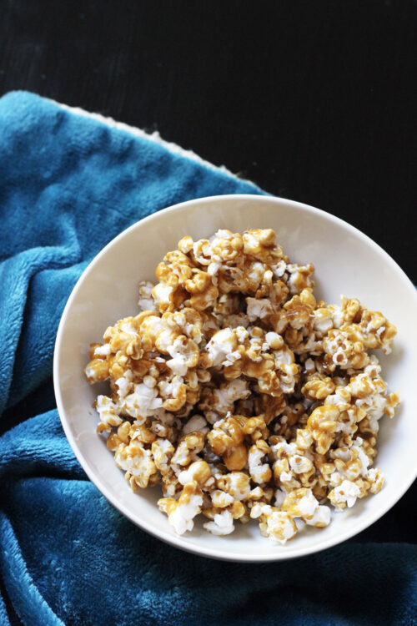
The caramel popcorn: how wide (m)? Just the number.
0.180
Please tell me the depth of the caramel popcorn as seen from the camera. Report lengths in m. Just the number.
0.667
